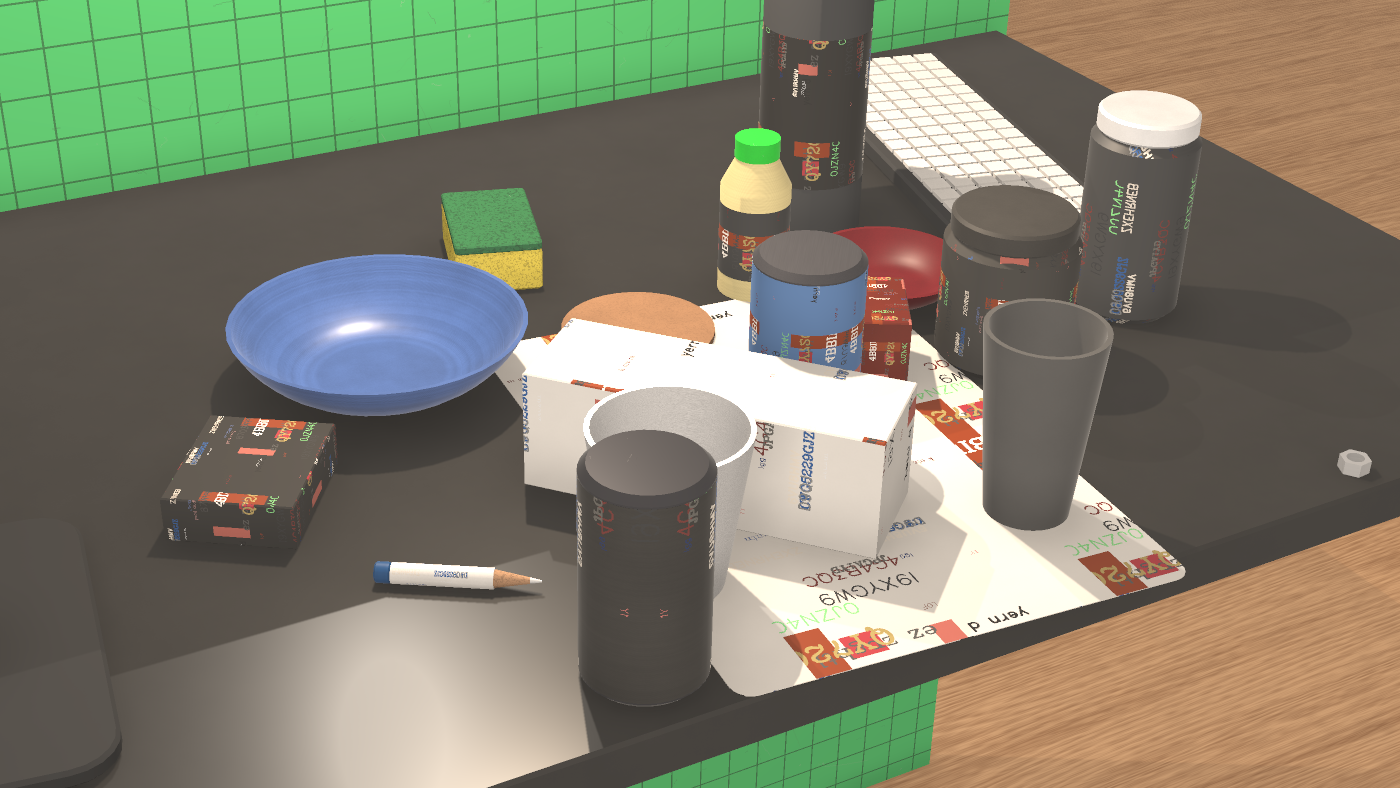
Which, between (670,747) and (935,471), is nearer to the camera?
(670,747)

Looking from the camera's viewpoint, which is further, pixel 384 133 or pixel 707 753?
pixel 384 133

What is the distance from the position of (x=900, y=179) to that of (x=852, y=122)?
120 millimetres

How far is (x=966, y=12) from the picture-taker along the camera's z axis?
1.79 m

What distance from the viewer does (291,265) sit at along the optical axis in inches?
53.98

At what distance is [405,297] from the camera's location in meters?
1.29

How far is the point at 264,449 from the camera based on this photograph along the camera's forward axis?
3.651 ft

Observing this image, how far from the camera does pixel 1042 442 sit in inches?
42.26

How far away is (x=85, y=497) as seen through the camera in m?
1.12

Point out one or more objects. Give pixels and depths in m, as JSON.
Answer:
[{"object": "bottle", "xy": [750, 207], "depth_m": 1.305}, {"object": "box", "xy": [798, 409], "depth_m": 1.073}]

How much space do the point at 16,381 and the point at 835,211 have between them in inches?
22.19

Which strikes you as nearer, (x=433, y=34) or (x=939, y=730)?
(x=433, y=34)

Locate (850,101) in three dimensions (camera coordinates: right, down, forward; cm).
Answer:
(10.4, -20.2, 137.9)

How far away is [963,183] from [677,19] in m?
0.31

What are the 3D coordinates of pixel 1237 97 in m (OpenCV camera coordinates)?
(1.095, -0.604, 4.063)

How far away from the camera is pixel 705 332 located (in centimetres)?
129.2

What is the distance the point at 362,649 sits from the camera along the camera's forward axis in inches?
39.46

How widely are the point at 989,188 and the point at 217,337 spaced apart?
0.50 metres
